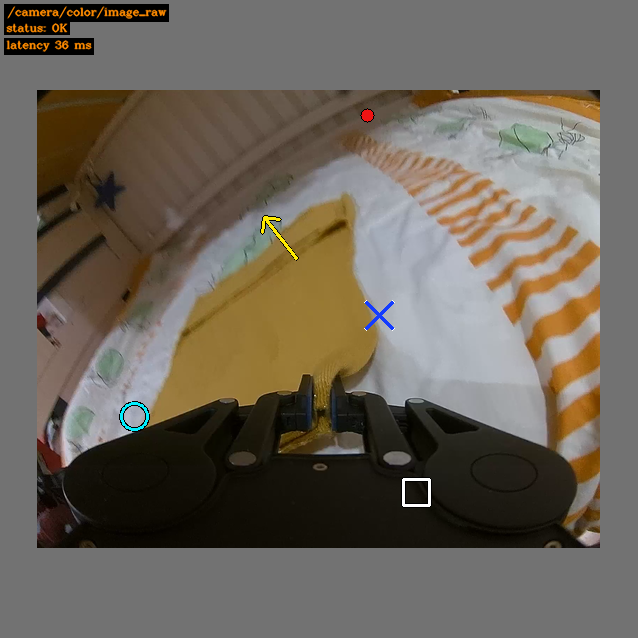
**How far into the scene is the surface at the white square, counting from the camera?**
About 4.5cm.

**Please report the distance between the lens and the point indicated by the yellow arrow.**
About 75.7cm.

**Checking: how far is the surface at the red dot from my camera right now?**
About 90.2cm.

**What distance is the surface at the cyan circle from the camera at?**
About 37.9cm.

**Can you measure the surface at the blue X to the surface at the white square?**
About 16.7cm.

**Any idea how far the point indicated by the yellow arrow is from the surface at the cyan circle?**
About 64.9cm.

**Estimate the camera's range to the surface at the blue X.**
About 20.4cm.

